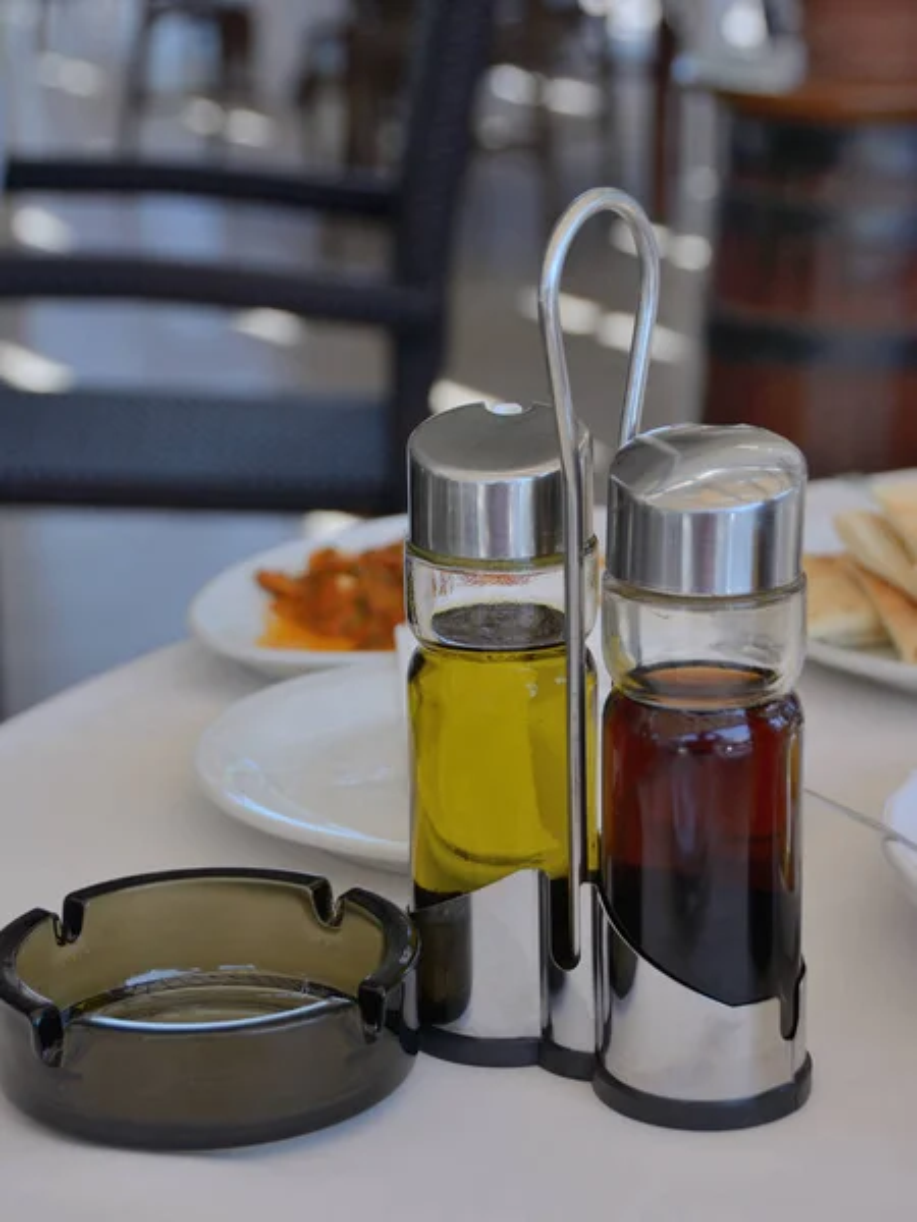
Give me the width of the olive oil bottle located at (492,715), please. (Unit: metres) A rough figure will do.
Answer: 0.05 m
gripper aperture needed for the stainless steel bottle cap located at (706,512), in metres? A rough figure will do.
Answer: 0.05 m
How much jaw opening does the chrome bottle holder located at (520,913) require, in metres? A rough figure will do.
Answer: 0.10 m
